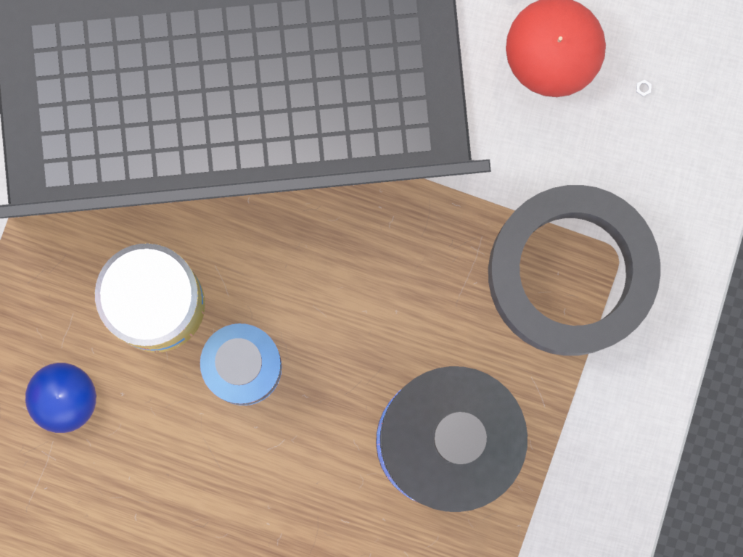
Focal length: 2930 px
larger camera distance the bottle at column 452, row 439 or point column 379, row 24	point column 379, row 24
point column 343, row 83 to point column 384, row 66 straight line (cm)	3
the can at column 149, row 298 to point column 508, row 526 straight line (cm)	31
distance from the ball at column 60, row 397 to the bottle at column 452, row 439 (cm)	36
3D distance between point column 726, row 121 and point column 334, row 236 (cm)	28
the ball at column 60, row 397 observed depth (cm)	195
